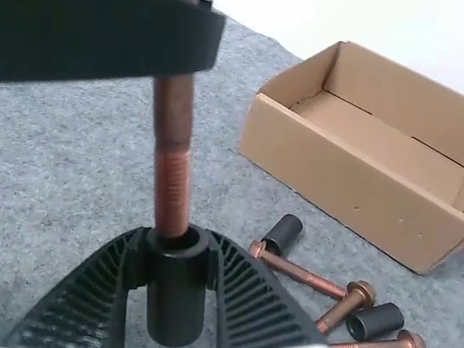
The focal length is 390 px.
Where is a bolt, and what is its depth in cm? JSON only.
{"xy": [282, 265], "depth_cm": 28.1}
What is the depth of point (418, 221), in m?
0.28
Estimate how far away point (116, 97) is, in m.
0.40
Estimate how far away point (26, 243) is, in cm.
26.8
